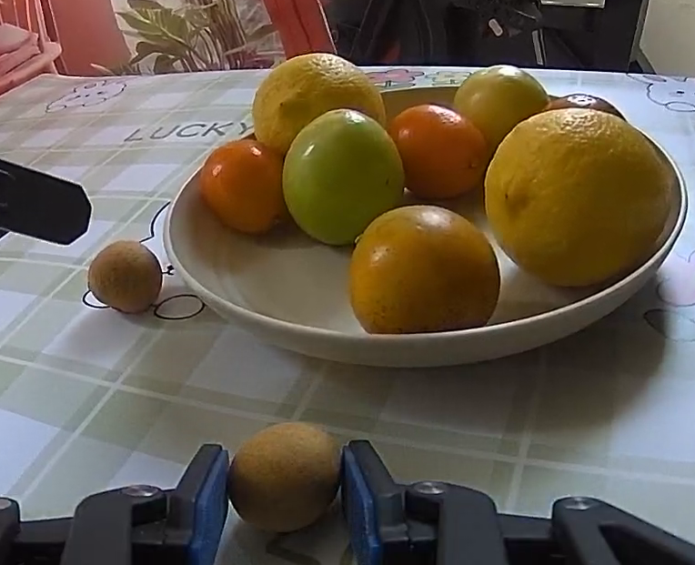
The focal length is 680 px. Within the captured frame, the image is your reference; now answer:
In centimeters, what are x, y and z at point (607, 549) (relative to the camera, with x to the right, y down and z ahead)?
(3.2, 3.2, 7.4)

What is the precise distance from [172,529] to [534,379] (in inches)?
4.91

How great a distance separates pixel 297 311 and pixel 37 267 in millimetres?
135

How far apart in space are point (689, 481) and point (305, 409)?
0.107 meters

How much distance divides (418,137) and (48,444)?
171 millimetres

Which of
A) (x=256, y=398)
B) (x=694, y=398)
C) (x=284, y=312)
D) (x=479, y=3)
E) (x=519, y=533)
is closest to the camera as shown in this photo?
(x=519, y=533)

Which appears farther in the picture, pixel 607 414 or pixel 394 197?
pixel 394 197

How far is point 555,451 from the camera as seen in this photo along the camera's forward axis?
0.165m

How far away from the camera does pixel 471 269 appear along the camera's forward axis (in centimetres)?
17.8

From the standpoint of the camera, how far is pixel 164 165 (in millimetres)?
354

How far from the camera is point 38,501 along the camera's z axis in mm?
170

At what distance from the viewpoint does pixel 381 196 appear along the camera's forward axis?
0.235 metres

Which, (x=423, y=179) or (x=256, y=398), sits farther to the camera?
(x=423, y=179)

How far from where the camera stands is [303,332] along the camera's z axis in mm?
178

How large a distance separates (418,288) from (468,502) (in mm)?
88

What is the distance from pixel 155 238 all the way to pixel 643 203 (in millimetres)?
199

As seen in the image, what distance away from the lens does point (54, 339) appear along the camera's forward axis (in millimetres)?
234

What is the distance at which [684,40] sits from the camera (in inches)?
41.60

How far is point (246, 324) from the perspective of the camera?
19.1 cm

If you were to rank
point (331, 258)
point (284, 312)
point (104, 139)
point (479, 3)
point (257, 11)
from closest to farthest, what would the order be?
point (284, 312), point (331, 258), point (104, 139), point (479, 3), point (257, 11)

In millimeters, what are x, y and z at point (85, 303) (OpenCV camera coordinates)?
(-102, 8, 251)

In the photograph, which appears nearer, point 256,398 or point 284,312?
point 256,398

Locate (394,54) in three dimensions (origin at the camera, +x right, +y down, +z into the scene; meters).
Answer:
(0.092, -0.424, 1.217)
